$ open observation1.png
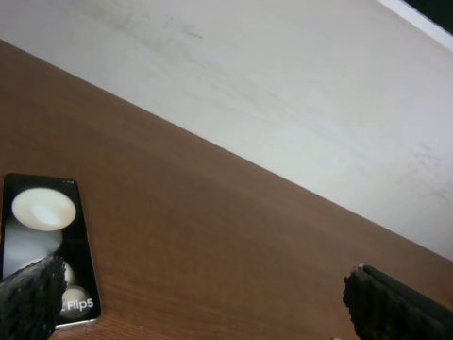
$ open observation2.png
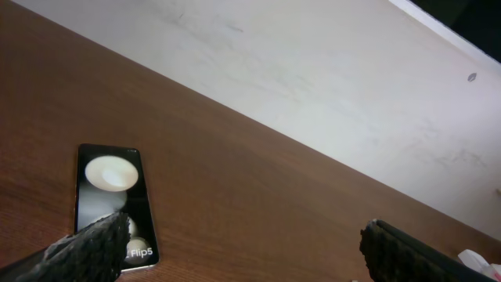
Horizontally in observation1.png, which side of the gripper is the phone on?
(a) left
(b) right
a
